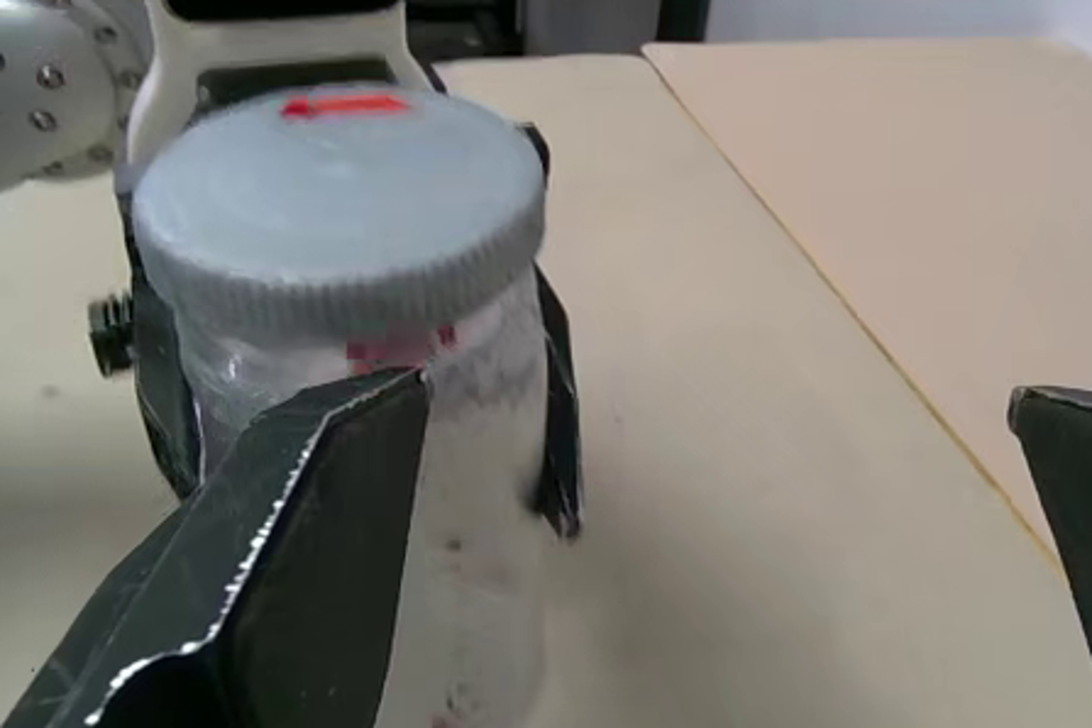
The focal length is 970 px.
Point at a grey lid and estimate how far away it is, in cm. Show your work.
Pixel: (343, 211)
Edge pixels: (133, 212), (543, 212)
Span in the image = 543 - 133 = 410 px
Real span ~ 4.7 cm
Depth = focal length * real span / span in the image = 970 * 4.7 / 410 = 11.1 cm
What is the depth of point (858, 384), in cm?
42.3
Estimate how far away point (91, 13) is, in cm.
21.8
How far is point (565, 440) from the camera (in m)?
0.15
